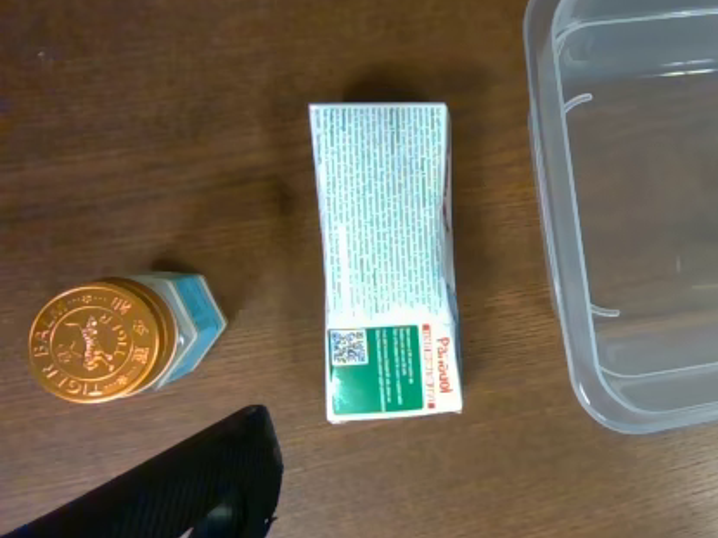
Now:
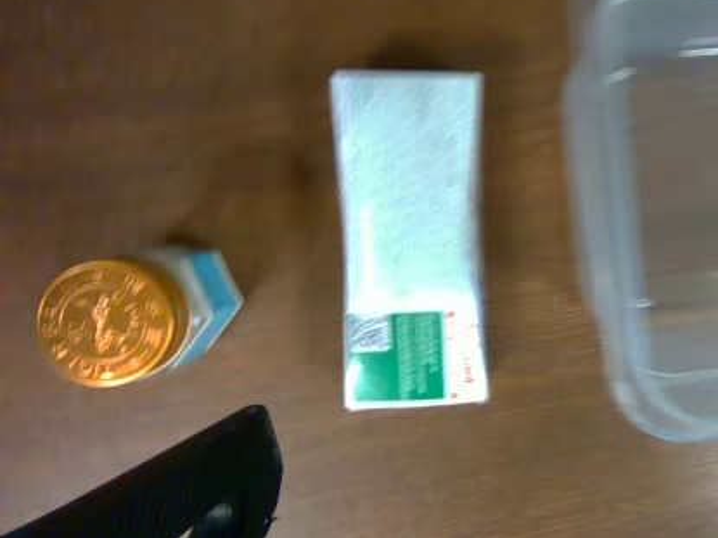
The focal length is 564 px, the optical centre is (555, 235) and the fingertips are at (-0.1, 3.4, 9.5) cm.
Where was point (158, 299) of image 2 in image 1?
[144, 320]
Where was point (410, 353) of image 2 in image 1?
[389, 366]
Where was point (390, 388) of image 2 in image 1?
[370, 400]
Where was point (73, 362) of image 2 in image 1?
[62, 382]
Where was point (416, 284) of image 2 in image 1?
[392, 300]
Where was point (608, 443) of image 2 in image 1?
[583, 450]
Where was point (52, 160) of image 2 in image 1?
[44, 191]
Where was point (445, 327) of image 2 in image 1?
[421, 340]
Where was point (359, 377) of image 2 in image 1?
[339, 391]
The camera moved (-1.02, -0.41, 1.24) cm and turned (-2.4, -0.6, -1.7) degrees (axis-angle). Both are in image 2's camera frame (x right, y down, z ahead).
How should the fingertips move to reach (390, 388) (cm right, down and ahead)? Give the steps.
Match in image 1: (370, 400)
Lens distortion: small
Corrected for the turn = (370, 400) rotated by (2.4, 0.6, 1.7) degrees = (374, 369)
Disparity in y = 369 − 388 = -19 px
Pixels from centre = 369 − 235 = 134 px
Depth = (focal length × move down − pixels from centre × move ahead) / disparity = (564 × (-0.41) − 134 × 1.24) / (-19) = (-231.24 − 166.16) / (-19) = -397.4 / (-19) = 20.9 cm
Right of the camera = (x − centre x) × depth / focal length = (390 − 555) × 20.9 / 564 = -6.1 cm
Down from the camera = (y − centre y) × depth / focal length = (388 − 235) × 20.9 / 564 = 5.7 cm
Offset = (right, down, depth) − fingertips = (-6.1, 5.7, 20.9) − (-0.1, 3.4, 9.5) = (-6.0, 2.3, 11.4) cm
Is that point where the fingertips would close? no
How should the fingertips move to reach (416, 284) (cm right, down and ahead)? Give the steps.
Match in image 1: (392, 300)
Lens distortion: small
Corrected for the turn = (392, 300) rotated by (2.4, 0.6, 1.7) degrees = (397, 271)
Disparity in x = 397 − 416 = -19 px
Pixels from centre = 397 − 555 = -158 px
Depth = (focal length × move right − pixels from centre × move ahead) / disparity = (564 × (-1.02) − (-158) × 1.24) / (-19) = (-575.28 − (-195.92)) / (-19) = -379.36 / (-19) = 20.0 cm
Right of the camera = (x − centre x) × depth / focal length = (416 − 555) × 20.0 / 564 = -4.9 cm
Down from the camera = (y − centre y) × depth / focal length = (284 − 235) × 20.0 / 564 = 1.7 cm
Offset = (right, down, depth) − fingertips = (-4.9, 1.7, 20.0) − (-0.1, 3.4, 9.5) = (-4.8, -1.7, 10.5) cm
Is that point where the fingertips would close? no
